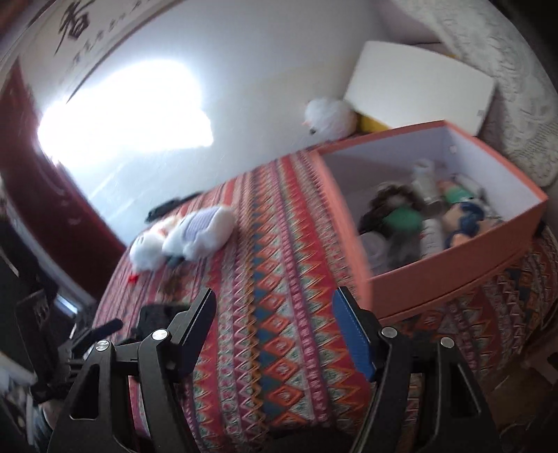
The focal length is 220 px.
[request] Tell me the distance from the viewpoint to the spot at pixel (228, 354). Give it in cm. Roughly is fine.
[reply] 31 cm
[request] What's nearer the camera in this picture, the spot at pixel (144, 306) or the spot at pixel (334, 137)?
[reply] the spot at pixel (144, 306)
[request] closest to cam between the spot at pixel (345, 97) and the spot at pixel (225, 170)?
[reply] the spot at pixel (345, 97)
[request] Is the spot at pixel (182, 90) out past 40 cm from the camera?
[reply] yes
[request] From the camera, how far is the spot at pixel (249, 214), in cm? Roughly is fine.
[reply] 58 cm
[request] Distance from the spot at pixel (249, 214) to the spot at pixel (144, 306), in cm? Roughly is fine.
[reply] 38 cm
